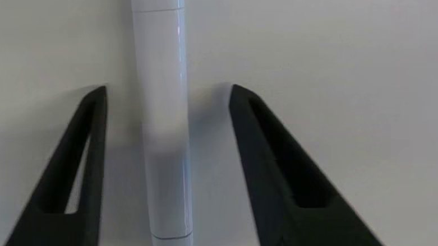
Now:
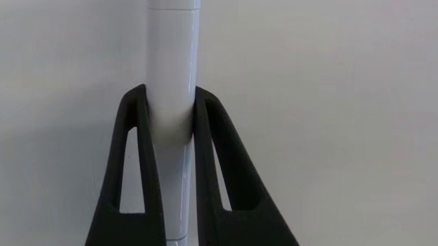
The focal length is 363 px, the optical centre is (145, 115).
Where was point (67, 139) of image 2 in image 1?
[37, 158]
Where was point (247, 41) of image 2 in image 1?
[250, 39]
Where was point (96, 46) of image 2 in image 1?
[66, 49]
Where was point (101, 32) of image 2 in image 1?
[72, 32]
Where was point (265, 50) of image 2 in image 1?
[271, 50]
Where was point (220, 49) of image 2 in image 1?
[216, 49]
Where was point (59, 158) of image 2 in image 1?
[29, 179]
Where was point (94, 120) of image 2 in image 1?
hidden
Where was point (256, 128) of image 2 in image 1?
hidden
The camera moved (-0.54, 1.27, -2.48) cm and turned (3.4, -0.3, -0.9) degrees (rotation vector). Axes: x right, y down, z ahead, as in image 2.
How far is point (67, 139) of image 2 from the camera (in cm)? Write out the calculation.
Same point in image 1: (37, 158)
Lens distortion: small
Without the rotation = (37, 158) rotated by (-3.4, 0.3, 0.9) degrees = (37, 178)
Parallax in y = 178 - 139 = 39 px
Pixels from centre = 178 - 115 = 63 px
Depth = (focal length · move down - pixels from centre · move ahead) / parallax = (363 · 1.27 - 63 · (-2.48)) / 39 = (461.01 - (-156.24)) / 39 = 617.25 / 39 = 15.8 cm
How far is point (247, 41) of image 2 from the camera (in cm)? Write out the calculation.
Same point in image 1: (250, 39)
Lens distortion: small
Without the rotation = (250, 39) rotated by (-3.4, 0.3, 0.9) degrees = (252, 63)
Parallax in y = 63 - 41 = 22 px
Pixels from centre = 63 - 115 = -52 px
Depth = (focal length · move down - pixels from centre · move ahead) / parallax = (363 · 1.27 - (-52) · (-2.48)) / 22 = (461.01 - 128.96) / 22 = 332.05 / 22 = 15.1 cm
